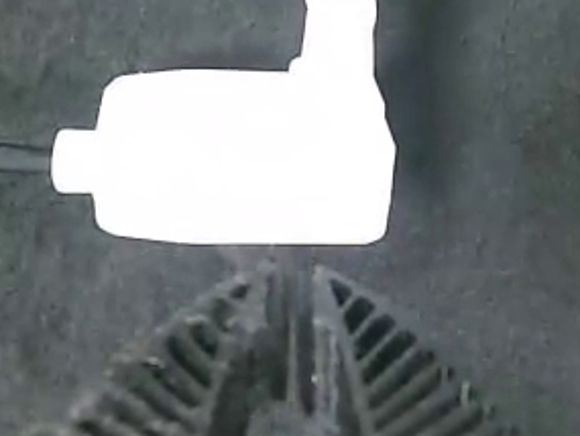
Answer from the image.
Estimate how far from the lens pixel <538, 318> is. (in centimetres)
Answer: Close to 18.0 cm.
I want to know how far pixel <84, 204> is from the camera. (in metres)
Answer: Its depth is about 0.184 m.
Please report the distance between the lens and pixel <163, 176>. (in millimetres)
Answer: Roughly 155 mm from the viewpoint.
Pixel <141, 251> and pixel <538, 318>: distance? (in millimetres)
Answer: Estimated: 79 mm.
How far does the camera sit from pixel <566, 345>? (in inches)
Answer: About 7.1 in from the camera.
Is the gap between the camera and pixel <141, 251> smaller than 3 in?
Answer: no
